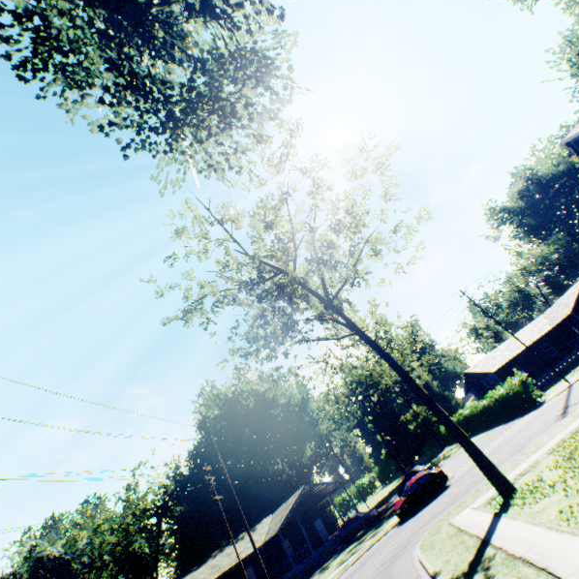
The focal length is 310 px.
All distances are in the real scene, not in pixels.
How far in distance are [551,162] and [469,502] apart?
3581 inches

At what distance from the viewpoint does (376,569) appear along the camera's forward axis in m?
16.6

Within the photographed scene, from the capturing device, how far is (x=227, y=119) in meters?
15.3

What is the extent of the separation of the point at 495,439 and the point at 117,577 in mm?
50786

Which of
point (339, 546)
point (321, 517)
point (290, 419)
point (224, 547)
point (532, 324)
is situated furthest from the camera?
point (290, 419)

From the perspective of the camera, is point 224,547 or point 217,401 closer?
point 224,547

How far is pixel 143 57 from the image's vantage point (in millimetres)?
13910

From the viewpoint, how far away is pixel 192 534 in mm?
68513

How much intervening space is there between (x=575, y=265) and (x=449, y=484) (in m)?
84.1

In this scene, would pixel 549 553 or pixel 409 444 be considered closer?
pixel 549 553

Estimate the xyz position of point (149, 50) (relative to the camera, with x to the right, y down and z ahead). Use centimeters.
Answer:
(-617, -1053, 1346)

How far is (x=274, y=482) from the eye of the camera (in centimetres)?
5292

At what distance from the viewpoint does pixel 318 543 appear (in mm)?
37684

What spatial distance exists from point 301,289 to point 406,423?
1994 inches

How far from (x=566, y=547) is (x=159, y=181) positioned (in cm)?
1963

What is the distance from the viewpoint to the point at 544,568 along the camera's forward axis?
283 inches

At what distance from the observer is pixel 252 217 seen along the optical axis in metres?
16.2

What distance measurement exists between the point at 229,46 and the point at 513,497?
2615cm

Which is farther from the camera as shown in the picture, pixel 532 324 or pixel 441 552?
pixel 532 324

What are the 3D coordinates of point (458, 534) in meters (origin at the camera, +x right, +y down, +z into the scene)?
(6.82, 9.91, 12.72)

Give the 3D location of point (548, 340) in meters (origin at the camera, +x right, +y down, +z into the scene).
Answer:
(33.59, 6.55, 40.46)

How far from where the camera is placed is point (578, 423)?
15.2 meters

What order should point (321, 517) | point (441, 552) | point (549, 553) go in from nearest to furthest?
point (549, 553), point (441, 552), point (321, 517)
